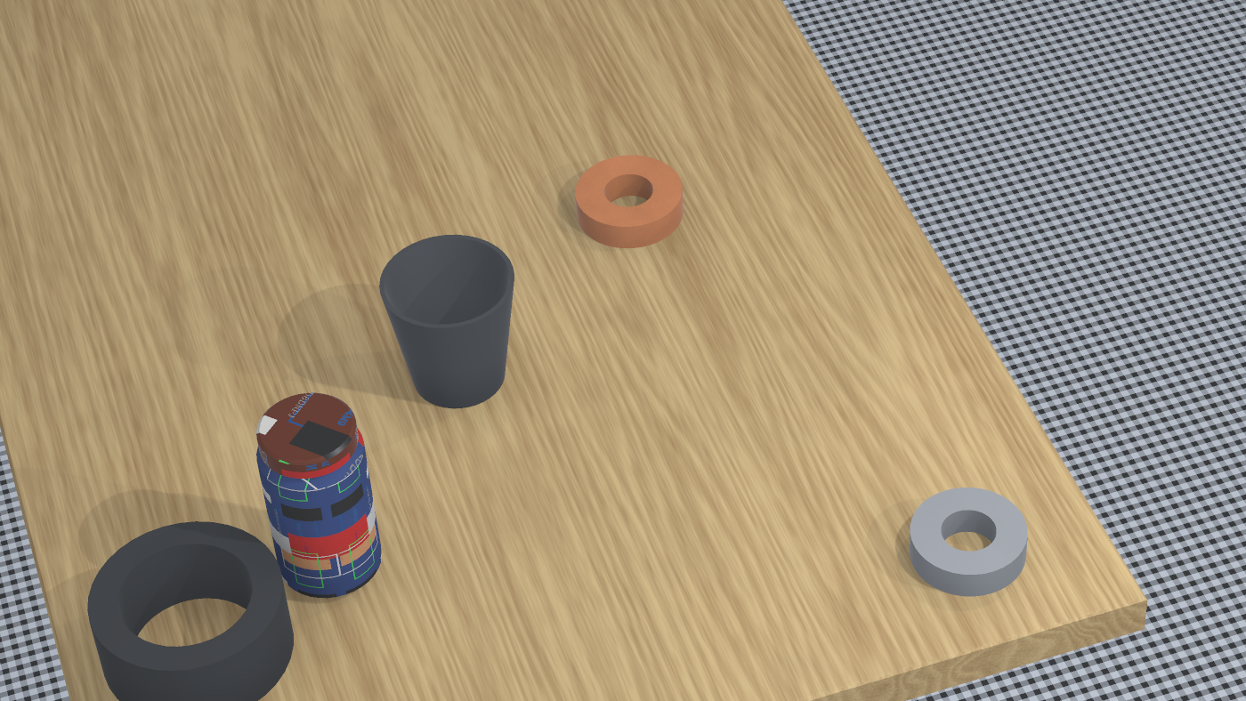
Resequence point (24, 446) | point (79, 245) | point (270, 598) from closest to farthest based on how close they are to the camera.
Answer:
point (270, 598)
point (24, 446)
point (79, 245)

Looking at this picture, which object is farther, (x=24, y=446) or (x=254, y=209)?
(x=254, y=209)

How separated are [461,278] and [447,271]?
10 mm

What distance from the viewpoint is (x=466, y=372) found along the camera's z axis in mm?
1822

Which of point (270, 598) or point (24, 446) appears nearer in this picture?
point (270, 598)

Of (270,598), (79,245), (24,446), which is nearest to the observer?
(270,598)

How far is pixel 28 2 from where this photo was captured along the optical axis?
7.098ft

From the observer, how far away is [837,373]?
185.4 cm

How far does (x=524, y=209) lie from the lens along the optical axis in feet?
6.49

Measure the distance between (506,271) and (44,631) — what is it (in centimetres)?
123.2

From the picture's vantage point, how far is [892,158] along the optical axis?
131.15 inches

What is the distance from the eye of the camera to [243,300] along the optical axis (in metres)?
1.93

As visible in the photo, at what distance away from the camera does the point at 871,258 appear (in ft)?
6.32

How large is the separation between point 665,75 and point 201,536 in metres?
0.53

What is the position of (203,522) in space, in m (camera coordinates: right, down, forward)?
(-0.242, 0.099, 1.728)

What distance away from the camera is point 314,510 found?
5.527 ft

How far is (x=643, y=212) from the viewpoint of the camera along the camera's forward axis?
194.1 centimetres

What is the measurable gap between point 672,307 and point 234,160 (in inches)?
13.18

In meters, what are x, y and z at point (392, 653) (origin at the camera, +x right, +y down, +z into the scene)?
(-0.132, 0.173, 1.714)

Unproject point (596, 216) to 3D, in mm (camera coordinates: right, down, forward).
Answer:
(-17, -87, 1940)

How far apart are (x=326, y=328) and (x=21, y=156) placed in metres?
0.28

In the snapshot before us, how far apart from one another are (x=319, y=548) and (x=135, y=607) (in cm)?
11.4
